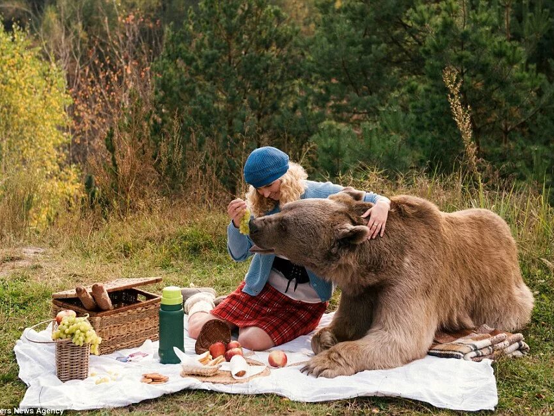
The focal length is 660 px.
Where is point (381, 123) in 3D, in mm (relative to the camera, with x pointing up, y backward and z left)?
(1313, -10248, -1627)

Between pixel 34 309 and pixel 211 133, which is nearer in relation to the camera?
pixel 34 309

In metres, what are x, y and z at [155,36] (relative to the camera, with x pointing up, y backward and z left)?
(6.17, -23.84, 4.39)

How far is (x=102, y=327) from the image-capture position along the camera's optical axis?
418 centimetres

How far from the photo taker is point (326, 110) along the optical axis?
42.9 ft

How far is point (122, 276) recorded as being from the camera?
6.31 meters

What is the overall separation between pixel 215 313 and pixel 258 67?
8041 mm

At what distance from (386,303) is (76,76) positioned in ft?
68.6

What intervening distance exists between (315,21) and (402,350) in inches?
458

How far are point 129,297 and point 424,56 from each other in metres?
6.30

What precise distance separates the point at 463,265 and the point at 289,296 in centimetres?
118

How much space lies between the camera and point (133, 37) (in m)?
22.9

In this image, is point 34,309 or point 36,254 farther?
point 36,254

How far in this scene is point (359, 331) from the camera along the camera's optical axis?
4.11 metres

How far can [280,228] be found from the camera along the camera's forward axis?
388 centimetres

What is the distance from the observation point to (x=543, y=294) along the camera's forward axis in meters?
5.26

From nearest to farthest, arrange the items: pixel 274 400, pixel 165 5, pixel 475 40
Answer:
1. pixel 274 400
2. pixel 475 40
3. pixel 165 5

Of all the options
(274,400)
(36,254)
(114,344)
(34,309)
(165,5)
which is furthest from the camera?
(165,5)

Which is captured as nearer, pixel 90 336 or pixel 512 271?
pixel 90 336

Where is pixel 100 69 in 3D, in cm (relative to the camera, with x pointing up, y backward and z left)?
(466, -2226, 595)

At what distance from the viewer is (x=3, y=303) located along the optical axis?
5455 millimetres

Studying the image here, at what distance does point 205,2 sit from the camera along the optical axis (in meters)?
11.8

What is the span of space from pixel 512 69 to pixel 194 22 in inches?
229
